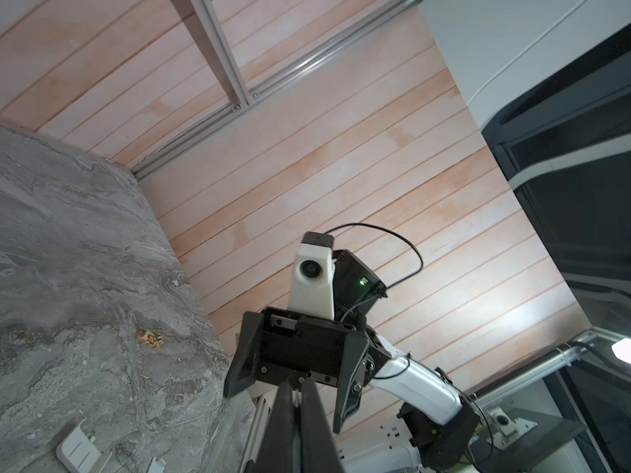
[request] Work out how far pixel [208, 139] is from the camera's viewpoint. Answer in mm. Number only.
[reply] 778
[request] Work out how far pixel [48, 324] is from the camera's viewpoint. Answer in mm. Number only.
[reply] 312
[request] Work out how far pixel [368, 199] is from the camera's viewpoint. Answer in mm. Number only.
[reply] 810
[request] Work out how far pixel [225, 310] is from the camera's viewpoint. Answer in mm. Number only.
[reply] 785
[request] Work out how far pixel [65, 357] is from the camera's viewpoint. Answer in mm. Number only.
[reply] 311
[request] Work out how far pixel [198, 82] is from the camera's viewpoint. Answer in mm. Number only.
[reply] 630
